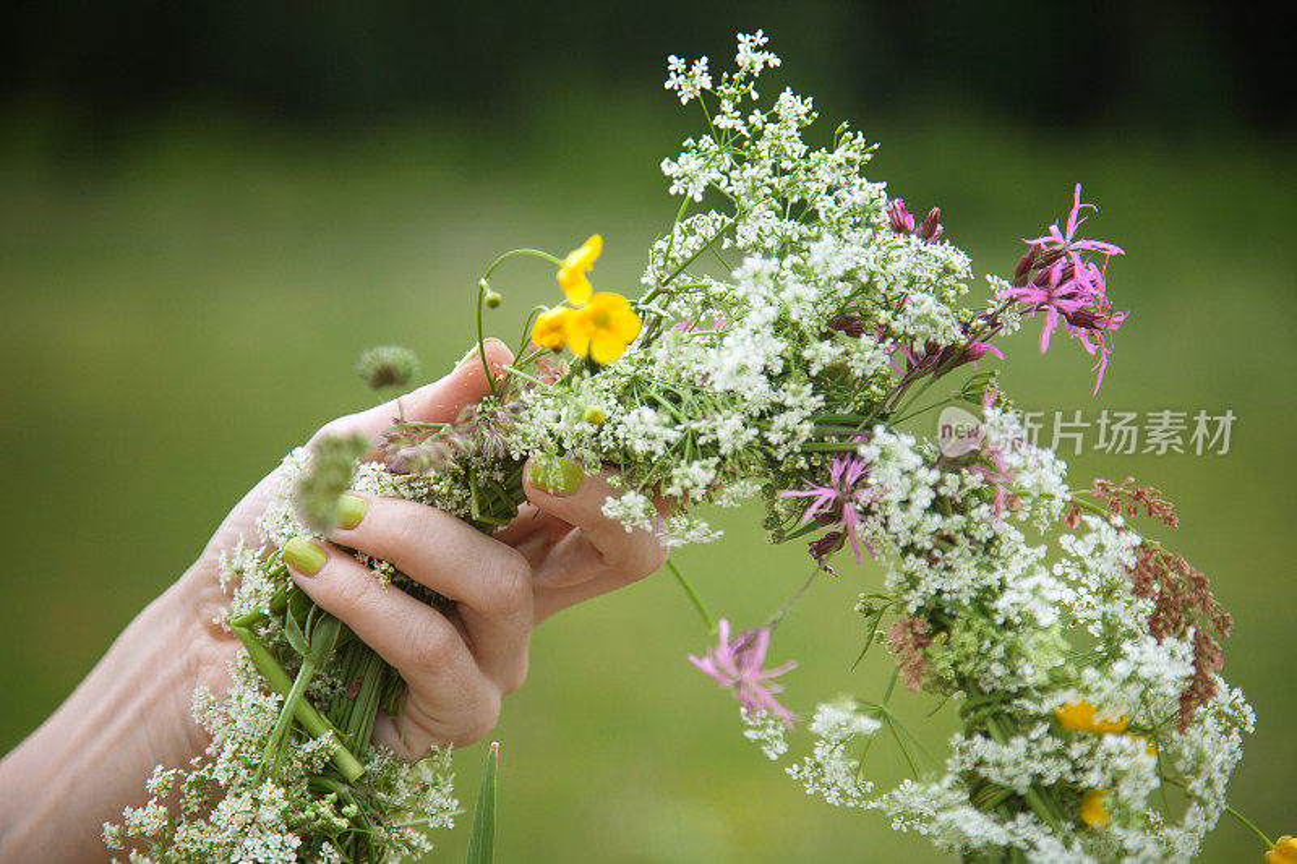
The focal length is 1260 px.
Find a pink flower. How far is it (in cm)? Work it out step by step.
Pixel: (1069, 287)
Edge pixels: (1049, 226), (1098, 391)
Span in pixels = √((1098 − 1049)² + (391 − 226)²) = 172 px
Physical span ≈ 4.6 cm
Distance from the camera = focal length × physical span ÷ span in pixels = 1260 × 4.6 ÷ 172 = 33.7 cm
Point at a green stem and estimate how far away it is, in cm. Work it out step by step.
Pixel: (302, 705)
Edge pixels: (235, 628), (359, 777)
Span in pixels = √((359 − 235)² + (777 − 628)²) = 194 px
Physical span ≈ 5.7 cm
Distance from the camera = focal length × physical span ÷ span in pixels = 1260 × 5.7 ÷ 194 = 37.0 cm
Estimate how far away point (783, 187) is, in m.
0.352
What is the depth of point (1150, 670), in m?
0.316
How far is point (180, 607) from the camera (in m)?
0.448
